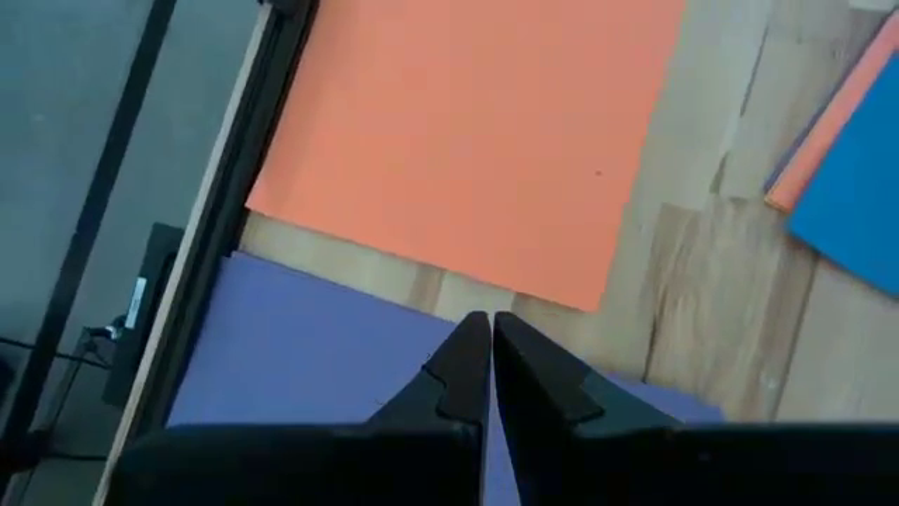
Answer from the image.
> Which way and how far, horizontally and vertically, to line the fingers up with the salmon-orange sheet at (454, 159)?
left: 1.0 centimeters; up: 1.6 centimeters
> Please estimate how far the salmon-orange sheet at (454, 159) lies ahead of the gripper tips along its pointing axis.
19.1 centimeters
